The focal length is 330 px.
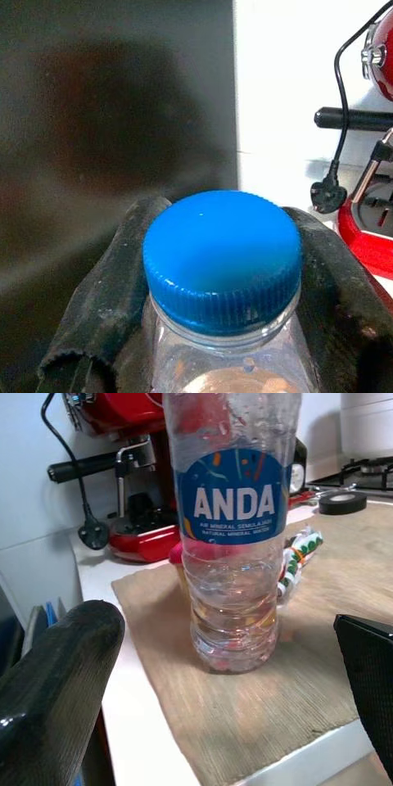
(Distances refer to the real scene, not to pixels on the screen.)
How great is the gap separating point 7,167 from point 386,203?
425 millimetres

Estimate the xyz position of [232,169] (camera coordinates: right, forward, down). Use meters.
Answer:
(0.062, 0.567, -0.045)

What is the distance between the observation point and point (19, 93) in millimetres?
268

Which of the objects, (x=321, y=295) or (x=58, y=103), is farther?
(x=58, y=103)

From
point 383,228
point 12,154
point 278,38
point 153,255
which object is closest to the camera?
point 153,255

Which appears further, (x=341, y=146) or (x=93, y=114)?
(x=341, y=146)

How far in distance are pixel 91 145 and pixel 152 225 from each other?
29.0cm

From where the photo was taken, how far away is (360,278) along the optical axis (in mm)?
64

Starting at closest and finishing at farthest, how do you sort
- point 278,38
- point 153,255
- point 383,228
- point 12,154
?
point 153,255
point 12,154
point 383,228
point 278,38

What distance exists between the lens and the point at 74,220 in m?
0.334

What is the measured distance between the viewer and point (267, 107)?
1.869 feet

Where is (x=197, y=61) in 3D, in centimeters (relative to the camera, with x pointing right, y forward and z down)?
(0.2, 44.9, -18.4)

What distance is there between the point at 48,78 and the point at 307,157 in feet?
1.400

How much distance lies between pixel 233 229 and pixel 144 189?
0.350m

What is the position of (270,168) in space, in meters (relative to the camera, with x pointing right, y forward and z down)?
(0.136, 0.618, -0.053)

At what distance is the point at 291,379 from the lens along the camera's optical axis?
0.069m

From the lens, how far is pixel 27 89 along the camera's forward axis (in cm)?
27.2

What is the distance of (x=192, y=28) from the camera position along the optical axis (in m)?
0.428

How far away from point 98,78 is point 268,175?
0.390 metres

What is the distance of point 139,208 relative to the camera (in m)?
0.085

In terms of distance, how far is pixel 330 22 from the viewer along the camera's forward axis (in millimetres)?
457

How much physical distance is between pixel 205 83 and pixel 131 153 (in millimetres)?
169
